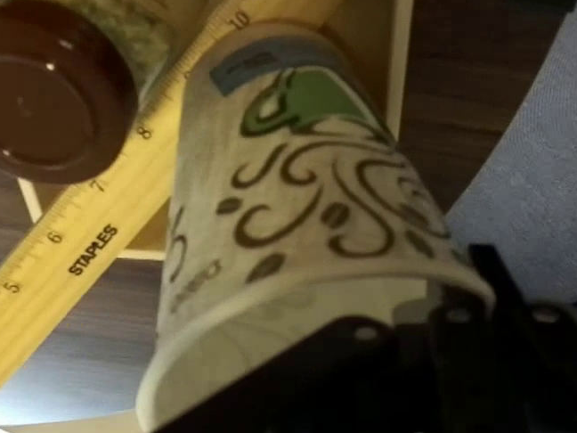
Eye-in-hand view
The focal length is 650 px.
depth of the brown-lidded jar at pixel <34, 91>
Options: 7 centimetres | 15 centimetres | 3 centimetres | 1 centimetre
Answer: 15 centimetres
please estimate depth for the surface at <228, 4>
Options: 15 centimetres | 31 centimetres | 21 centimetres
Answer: 21 centimetres
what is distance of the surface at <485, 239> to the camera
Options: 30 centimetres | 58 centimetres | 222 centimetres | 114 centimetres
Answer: 114 centimetres
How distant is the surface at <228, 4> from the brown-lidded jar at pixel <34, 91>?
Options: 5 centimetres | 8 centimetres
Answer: 8 centimetres
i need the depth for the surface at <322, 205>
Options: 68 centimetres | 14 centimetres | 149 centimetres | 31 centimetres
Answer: 14 centimetres
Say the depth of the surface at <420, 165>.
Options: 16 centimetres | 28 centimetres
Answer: 28 centimetres
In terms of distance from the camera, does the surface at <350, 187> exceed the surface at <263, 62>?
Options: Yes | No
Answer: No
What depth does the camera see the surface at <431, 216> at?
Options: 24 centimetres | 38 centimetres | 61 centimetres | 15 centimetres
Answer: 15 centimetres
